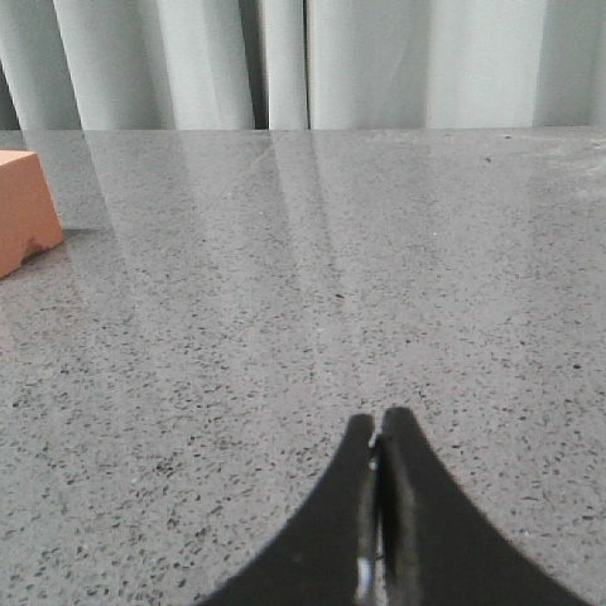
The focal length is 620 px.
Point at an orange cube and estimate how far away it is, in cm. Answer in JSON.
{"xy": [19, 226], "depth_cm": 37.2}
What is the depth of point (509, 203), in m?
0.441
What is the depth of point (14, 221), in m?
0.368
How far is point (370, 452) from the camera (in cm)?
9.5
